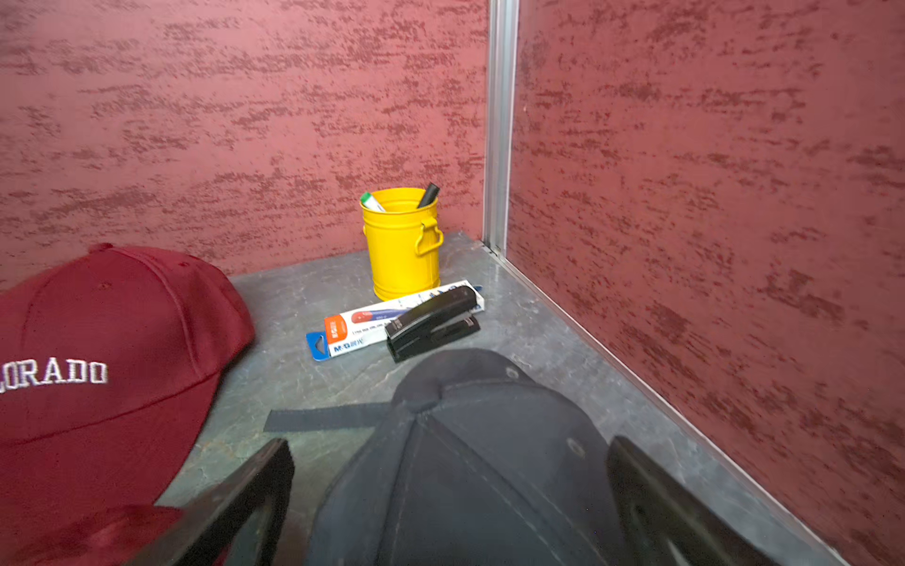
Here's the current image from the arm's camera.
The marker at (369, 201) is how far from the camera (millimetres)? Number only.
381
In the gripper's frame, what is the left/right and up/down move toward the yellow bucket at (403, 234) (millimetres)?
left 52 / down 34
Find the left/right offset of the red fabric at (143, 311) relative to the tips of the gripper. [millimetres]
left 245
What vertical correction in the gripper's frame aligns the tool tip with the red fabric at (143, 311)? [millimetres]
down 48
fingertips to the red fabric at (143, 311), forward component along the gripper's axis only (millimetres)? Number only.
151
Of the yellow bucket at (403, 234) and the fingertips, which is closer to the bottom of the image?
the fingertips
